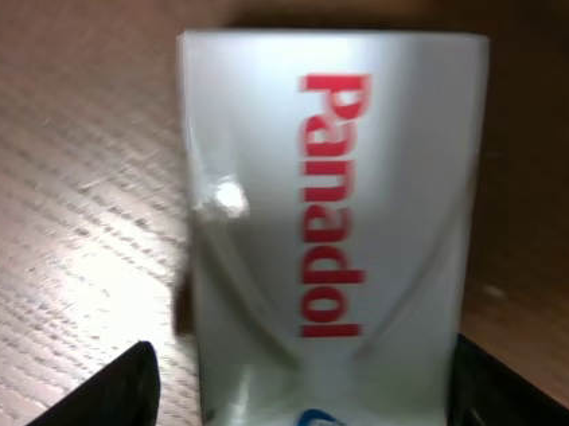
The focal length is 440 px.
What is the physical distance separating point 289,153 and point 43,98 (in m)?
0.058

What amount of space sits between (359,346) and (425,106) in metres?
0.044

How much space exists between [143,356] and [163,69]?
6.0cm

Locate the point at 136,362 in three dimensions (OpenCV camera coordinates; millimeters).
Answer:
(-28, 29, 84)

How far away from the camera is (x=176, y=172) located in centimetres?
9.8

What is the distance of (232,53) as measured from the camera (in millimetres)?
70

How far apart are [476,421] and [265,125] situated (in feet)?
0.209

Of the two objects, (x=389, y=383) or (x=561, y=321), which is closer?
(x=389, y=383)

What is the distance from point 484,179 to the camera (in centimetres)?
10.0

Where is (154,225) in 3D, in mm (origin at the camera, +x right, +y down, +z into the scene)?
(-30, 3, 101)

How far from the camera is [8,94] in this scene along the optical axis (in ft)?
0.306

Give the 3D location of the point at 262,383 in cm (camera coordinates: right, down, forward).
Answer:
(-0.4, 3.3, 8.3)

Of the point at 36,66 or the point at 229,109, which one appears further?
the point at 36,66

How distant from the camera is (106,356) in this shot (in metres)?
0.108

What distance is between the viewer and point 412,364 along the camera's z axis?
8.3cm

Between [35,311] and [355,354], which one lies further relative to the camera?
[35,311]

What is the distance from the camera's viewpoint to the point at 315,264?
0.077 metres

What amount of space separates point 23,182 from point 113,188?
0.020 m

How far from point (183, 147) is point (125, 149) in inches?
0.50

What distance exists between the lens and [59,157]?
9.7 cm

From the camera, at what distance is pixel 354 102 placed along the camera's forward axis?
7.1cm
